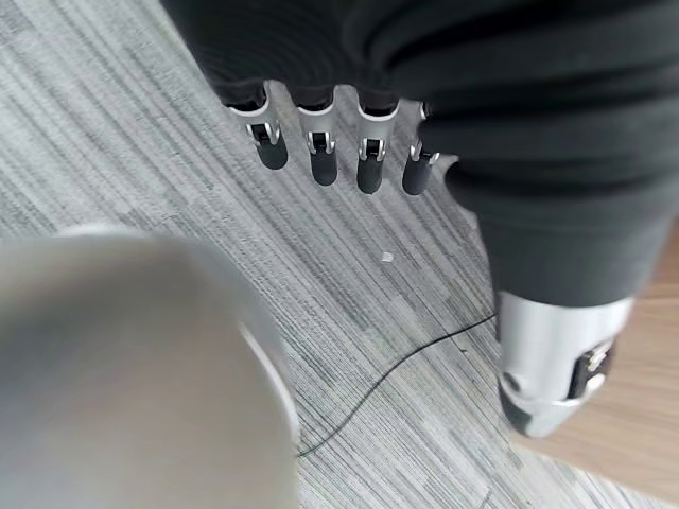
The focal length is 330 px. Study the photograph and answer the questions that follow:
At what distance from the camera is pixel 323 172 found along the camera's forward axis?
18.0cm

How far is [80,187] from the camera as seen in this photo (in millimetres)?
535

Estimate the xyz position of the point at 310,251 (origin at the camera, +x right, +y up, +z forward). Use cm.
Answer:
(-7.5, 4.4, 67.8)

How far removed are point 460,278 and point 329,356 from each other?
0.39 meters

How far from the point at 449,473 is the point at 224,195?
77.1cm

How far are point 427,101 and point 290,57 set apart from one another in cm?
3.1

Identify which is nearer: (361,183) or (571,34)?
(571,34)

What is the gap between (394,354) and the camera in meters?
0.73

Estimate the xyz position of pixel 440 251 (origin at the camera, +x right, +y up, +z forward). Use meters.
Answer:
(0.226, 0.052, 0.809)

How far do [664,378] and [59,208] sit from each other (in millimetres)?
1100

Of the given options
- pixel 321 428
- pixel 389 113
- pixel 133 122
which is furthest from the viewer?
pixel 321 428

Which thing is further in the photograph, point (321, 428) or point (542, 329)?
point (321, 428)

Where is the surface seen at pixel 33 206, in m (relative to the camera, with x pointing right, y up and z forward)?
(-0.477, 0.102, 0.509)

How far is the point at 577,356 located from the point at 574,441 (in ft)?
2.63

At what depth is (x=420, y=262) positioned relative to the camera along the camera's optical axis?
783 mm

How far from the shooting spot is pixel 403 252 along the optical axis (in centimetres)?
76.7

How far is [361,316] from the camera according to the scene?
2.335 ft

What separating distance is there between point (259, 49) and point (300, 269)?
23.76 inches

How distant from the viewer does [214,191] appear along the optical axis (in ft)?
2.02

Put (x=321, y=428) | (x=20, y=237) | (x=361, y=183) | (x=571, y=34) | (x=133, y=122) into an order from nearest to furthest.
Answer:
(x=571, y=34), (x=361, y=183), (x=20, y=237), (x=133, y=122), (x=321, y=428)

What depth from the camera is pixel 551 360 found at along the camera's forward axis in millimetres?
73

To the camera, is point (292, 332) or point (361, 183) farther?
point (292, 332)

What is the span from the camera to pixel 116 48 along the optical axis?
0.57 m
